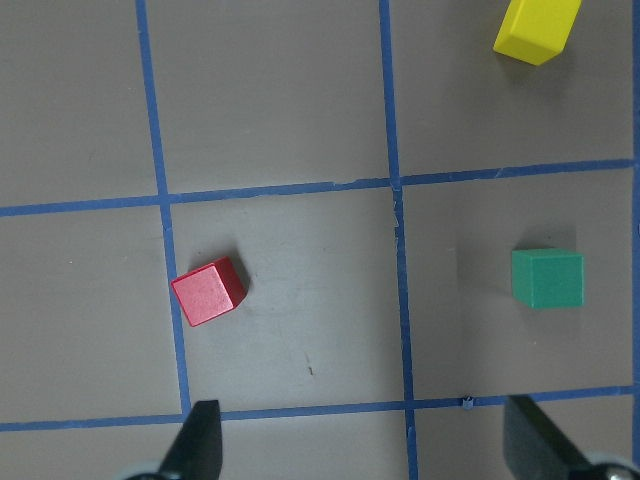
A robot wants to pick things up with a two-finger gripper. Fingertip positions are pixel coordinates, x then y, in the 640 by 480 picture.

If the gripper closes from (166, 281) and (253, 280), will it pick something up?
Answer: Yes

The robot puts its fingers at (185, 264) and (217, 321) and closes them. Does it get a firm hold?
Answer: Yes

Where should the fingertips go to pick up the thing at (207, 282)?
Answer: [[170, 301], [255, 283]]

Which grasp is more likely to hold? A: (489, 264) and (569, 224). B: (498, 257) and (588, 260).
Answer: B

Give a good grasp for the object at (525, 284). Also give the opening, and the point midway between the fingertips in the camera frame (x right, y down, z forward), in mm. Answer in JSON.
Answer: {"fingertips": [[496, 278], [588, 272]], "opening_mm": 89, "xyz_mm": [217, 33, 457]}

